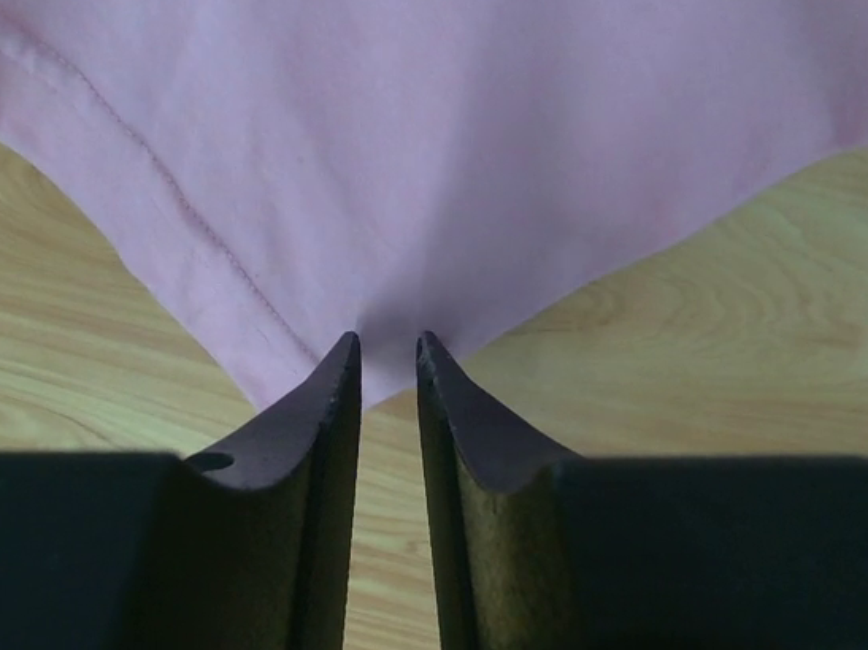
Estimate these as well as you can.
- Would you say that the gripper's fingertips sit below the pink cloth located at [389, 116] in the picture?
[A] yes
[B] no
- A
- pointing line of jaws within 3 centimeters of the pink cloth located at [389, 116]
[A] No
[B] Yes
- A
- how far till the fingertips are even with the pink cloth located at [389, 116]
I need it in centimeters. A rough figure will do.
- 3 centimeters
